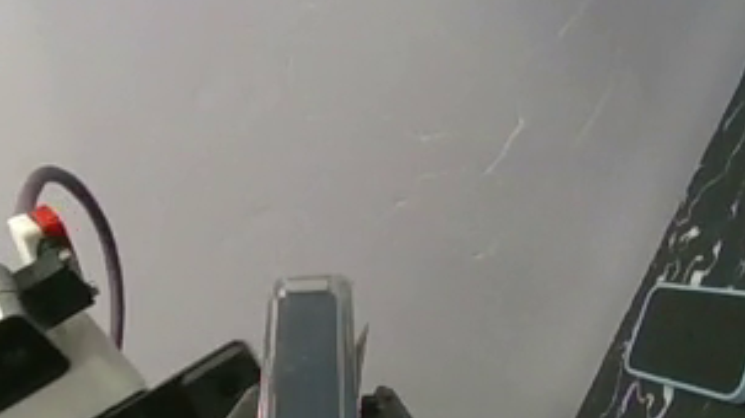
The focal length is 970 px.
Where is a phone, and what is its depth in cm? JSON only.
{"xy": [701, 343], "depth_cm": 68.4}
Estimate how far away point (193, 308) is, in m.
0.817
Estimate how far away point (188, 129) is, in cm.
78.4
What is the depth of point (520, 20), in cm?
80.1
